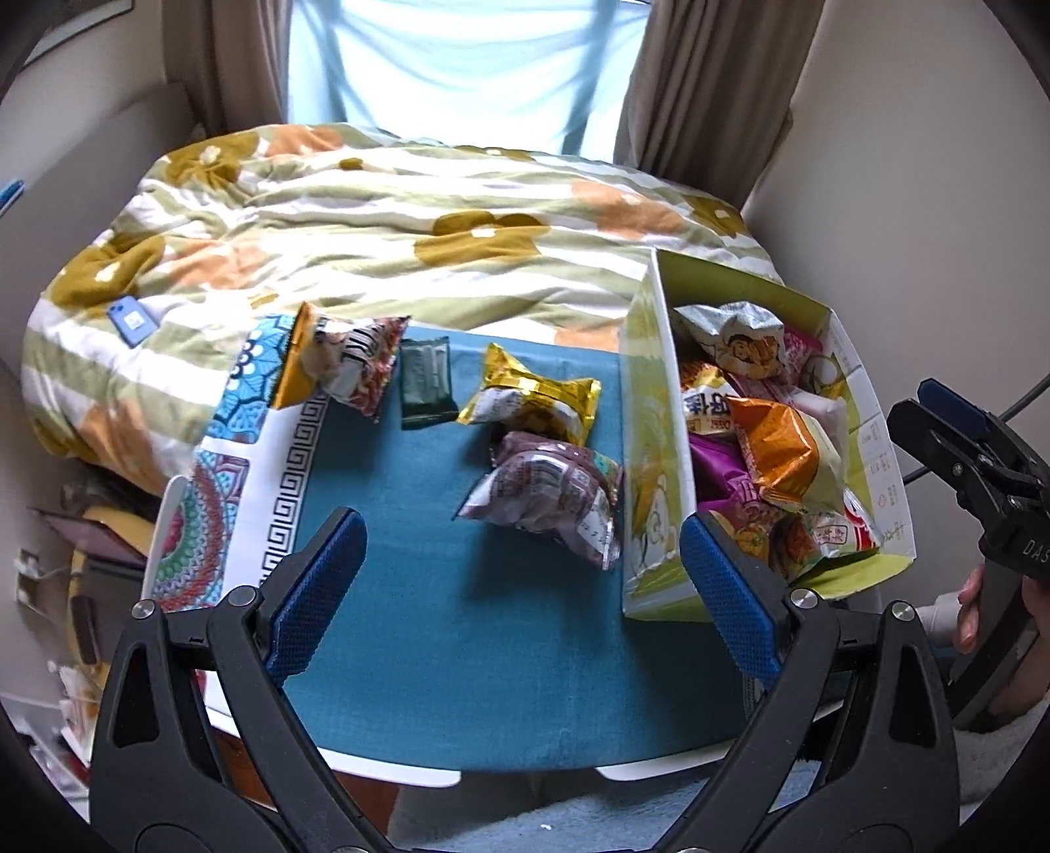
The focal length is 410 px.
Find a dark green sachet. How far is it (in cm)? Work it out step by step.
Location: (427, 381)
Endpoints: (399, 385), (451, 382)
Size in pixels = √((451 - 399)² + (385 - 382)²) = 52 px
Real size ≈ 5.0 cm
Distance = focal length · real size / size in pixels = 410 · 5.0 / 52 = 39.4 cm
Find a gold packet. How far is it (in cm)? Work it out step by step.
Location: (535, 401)
Endpoints: (480, 384), (593, 424)
Size in pixels = √((593 - 480)² + (424 - 384)²) = 120 px
Real size ≈ 10.5 cm
Distance = focal length · real size / size in pixels = 410 · 10.5 / 120 = 35.9 cm
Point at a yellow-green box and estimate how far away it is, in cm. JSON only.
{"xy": [650, 460], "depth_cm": 28.0}
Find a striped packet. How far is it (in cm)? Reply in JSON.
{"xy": [348, 368], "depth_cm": 30.3}
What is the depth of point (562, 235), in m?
0.819
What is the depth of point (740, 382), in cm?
32.9
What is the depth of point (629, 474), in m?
0.328
